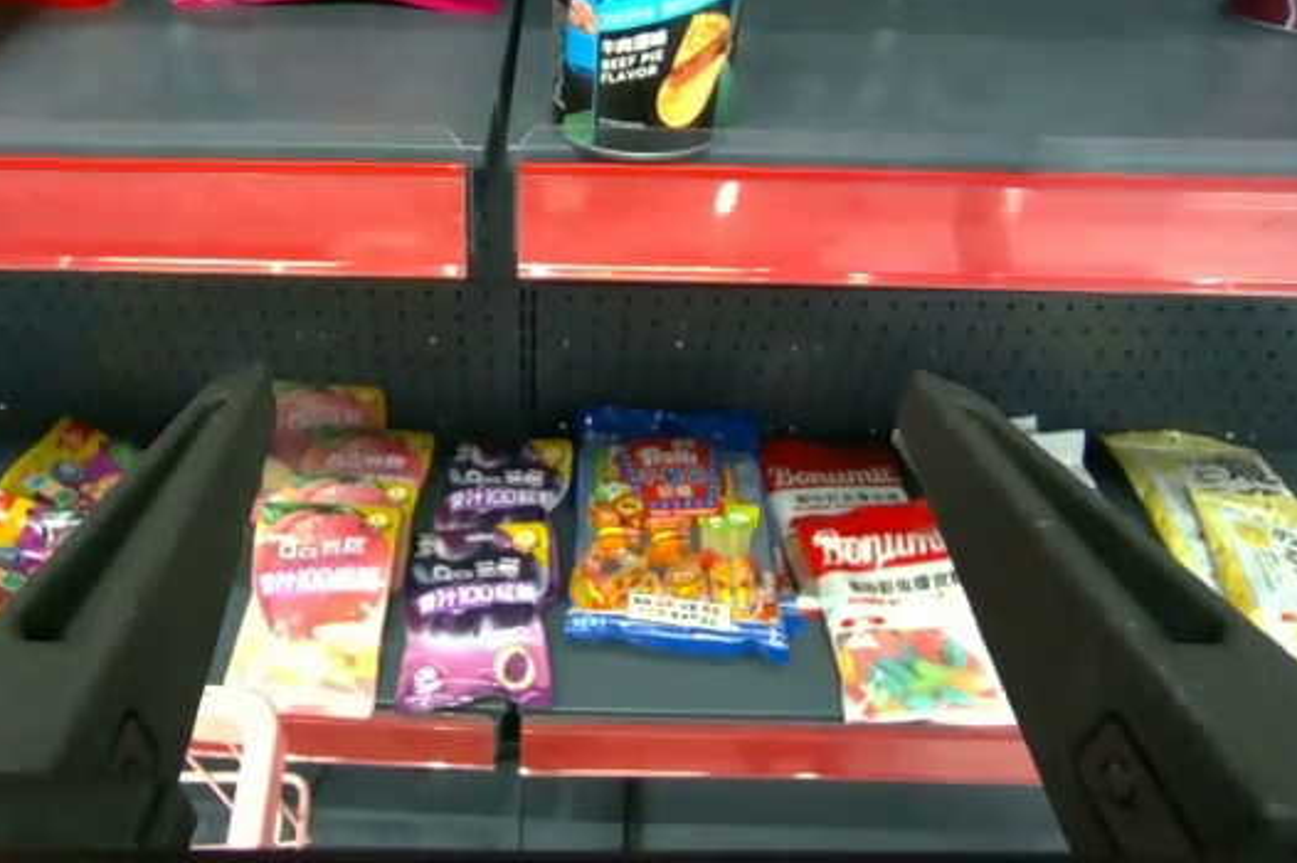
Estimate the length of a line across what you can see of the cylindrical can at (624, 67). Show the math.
Real size: about 5.9 cm
Edge pixels: (556, 67), (731, 67)
Size in pixels = 731 - 556 = 175 px
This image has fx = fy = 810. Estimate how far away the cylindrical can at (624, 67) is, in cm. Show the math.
Distance from the camera = focal length * real size / size in pixels = 810 * 5.9 / 175 = 27.3 cm
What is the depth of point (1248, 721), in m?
0.07
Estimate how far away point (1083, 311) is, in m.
0.67
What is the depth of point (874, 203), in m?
0.27
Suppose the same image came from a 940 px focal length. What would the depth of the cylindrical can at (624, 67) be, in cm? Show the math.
Distance from the camera = focal length * real size / size in pixels = 940 * 5.9 / 175 = 31.7 cm
